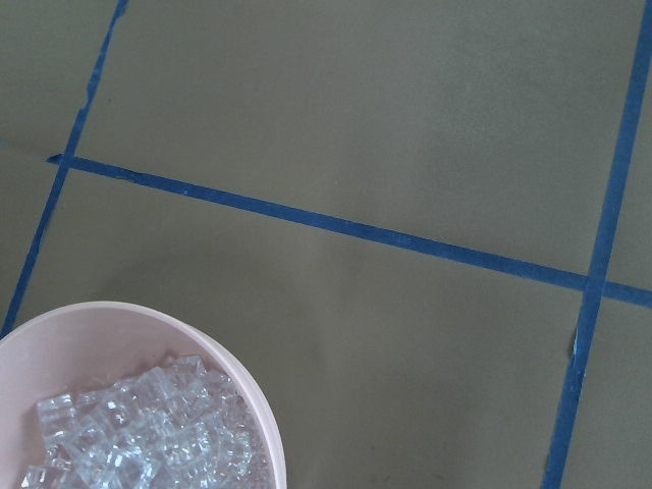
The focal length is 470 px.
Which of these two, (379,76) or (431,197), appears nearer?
(431,197)

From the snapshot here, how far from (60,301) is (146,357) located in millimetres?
103

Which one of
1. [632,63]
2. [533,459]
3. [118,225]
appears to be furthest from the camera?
[118,225]

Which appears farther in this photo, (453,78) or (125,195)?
(125,195)

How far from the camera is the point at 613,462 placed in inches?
10.90

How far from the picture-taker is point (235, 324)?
1.100 feet

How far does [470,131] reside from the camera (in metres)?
0.325

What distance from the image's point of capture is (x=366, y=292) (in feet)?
1.054

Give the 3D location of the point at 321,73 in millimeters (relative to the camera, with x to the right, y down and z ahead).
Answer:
(-4, -127, 355)

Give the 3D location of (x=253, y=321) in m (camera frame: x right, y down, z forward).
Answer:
(-0.052, 0.056, 0.333)

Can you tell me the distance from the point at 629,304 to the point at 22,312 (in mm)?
435

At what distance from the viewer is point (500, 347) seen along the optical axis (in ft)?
0.981

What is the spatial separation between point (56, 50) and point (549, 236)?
427 millimetres

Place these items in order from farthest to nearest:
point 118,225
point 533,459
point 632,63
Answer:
point 118,225 → point 632,63 → point 533,459

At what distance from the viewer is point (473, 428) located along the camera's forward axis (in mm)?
295

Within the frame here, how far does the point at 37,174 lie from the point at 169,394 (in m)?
0.229

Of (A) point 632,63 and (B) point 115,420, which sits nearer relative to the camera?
(B) point 115,420

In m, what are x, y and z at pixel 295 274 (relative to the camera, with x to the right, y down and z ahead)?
(-0.022, 0.022, 0.333)

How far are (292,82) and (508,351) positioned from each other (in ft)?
0.804

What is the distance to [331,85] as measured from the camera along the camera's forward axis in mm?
351

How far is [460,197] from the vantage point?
0.319m

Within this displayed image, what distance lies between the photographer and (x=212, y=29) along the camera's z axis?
38.0cm

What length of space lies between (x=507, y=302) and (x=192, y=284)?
22.0cm
